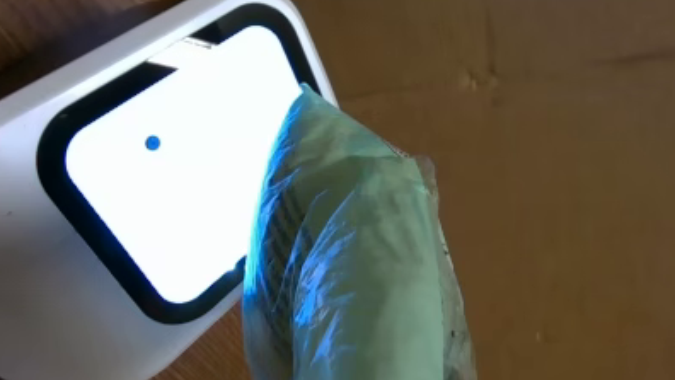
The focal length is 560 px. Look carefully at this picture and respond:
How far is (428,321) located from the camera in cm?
7.2

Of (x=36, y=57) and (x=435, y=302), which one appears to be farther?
(x=36, y=57)

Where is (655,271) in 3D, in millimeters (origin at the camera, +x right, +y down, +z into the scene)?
(168, 43, 278)

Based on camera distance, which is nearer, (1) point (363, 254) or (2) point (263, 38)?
(1) point (363, 254)

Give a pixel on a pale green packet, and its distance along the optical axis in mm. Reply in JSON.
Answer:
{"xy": [357, 317], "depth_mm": 72}

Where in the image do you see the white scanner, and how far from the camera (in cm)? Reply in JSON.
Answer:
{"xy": [9, 317], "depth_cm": 15.4}

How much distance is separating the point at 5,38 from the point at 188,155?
0.087m

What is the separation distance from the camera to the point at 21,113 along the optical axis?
13.1 centimetres

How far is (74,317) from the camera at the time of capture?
15.3 centimetres

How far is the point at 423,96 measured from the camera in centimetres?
25.8

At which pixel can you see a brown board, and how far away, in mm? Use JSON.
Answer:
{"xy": [657, 149], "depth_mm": 231}

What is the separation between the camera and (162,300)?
0.163m

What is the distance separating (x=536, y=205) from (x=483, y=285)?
78 millimetres

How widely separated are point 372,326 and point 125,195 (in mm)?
101

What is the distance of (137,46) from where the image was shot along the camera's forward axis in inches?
5.72

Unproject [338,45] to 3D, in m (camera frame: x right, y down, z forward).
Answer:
(0.001, -0.067, 0.256)

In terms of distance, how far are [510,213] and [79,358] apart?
0.211 m

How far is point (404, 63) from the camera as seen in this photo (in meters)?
0.250

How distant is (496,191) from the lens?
11.08 inches
